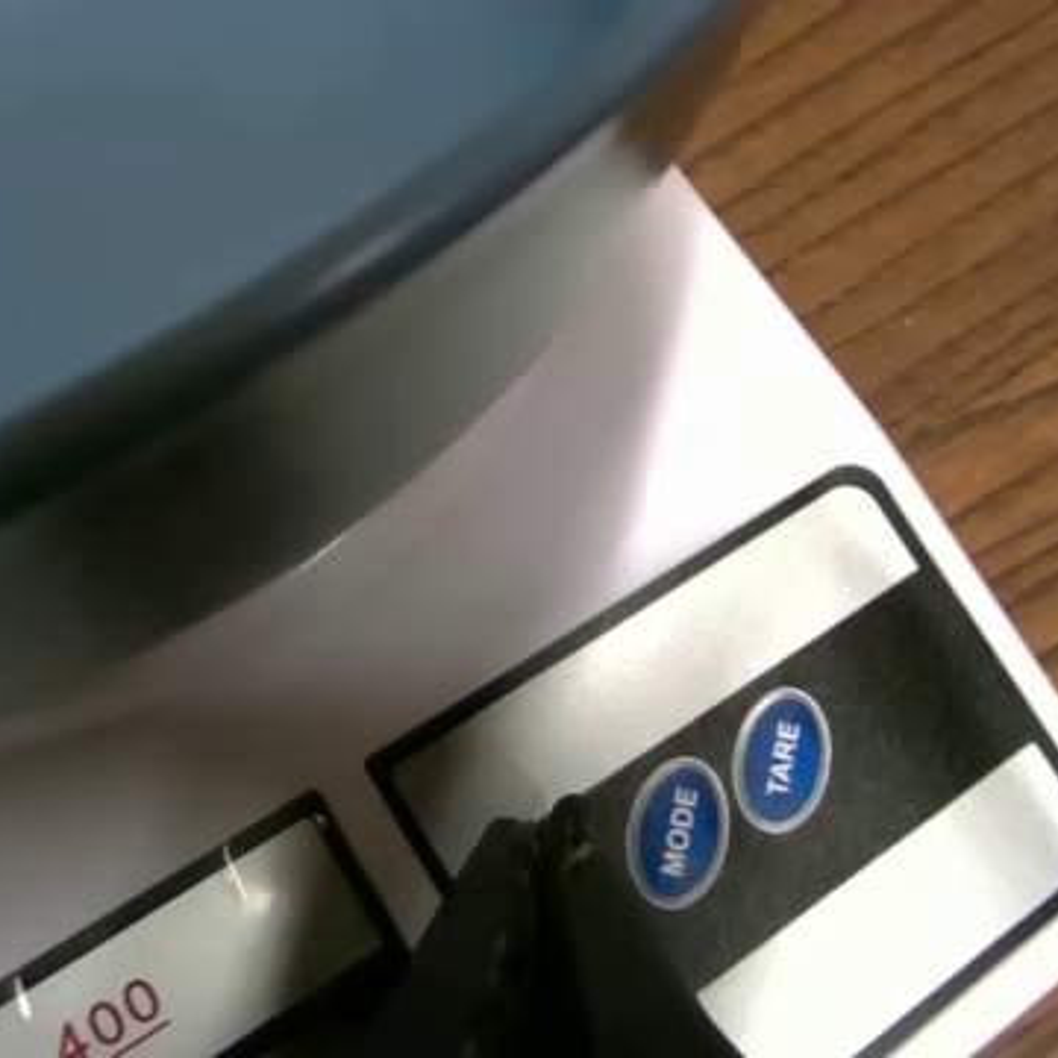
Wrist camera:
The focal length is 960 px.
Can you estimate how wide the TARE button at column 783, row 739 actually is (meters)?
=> 0.011 m
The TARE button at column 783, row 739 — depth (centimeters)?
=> 10.7 cm
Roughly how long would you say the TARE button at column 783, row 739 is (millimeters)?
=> 16 mm
